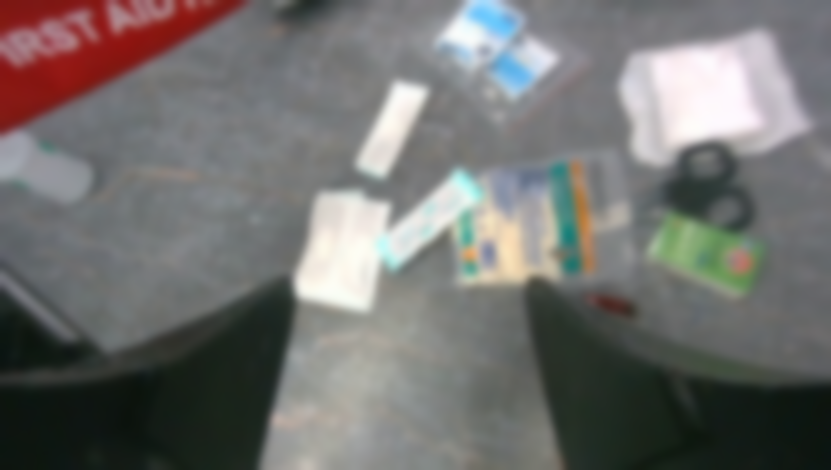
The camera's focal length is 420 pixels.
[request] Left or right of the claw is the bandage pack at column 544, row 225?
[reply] right
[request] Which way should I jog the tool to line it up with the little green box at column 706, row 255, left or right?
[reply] right
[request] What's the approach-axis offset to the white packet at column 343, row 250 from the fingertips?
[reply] 11.7 cm
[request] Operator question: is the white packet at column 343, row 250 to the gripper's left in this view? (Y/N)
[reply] Y
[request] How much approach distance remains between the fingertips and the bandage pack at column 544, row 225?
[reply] 11.0 cm
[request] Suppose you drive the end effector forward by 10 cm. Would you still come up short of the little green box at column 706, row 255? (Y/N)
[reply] N
